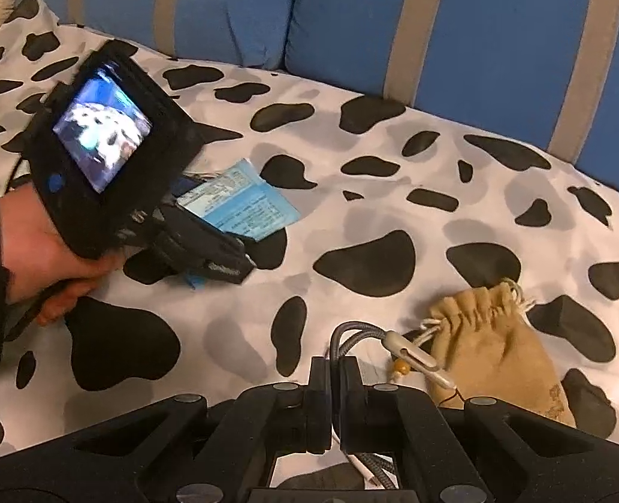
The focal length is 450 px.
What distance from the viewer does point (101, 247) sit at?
0.213 meters

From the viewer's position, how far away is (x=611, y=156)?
44.7 cm

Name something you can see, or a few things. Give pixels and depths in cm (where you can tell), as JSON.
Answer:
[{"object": "tan drawstring pouch", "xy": [495, 352], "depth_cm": 27.7}, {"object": "pack", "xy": [244, 203], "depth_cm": 38.8}, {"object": "grey braided cable", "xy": [351, 332]}]

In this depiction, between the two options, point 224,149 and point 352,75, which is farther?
point 352,75

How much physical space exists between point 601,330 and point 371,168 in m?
0.288

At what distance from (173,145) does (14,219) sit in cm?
10.6

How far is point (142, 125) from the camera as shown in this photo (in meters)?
0.199

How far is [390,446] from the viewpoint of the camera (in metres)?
0.092

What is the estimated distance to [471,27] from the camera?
18.15 inches

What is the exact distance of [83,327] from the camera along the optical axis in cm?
30.6

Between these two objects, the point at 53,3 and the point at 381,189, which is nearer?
the point at 381,189

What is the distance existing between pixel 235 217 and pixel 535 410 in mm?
275

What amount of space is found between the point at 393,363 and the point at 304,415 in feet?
0.714

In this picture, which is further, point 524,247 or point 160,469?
point 524,247

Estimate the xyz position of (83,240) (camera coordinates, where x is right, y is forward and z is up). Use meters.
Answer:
(-0.117, 0.211, 0.006)

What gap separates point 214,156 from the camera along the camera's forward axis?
18.60 inches

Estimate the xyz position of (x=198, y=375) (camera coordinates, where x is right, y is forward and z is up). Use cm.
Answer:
(-7.6, 28.8, -8.3)

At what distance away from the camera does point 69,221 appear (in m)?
0.211
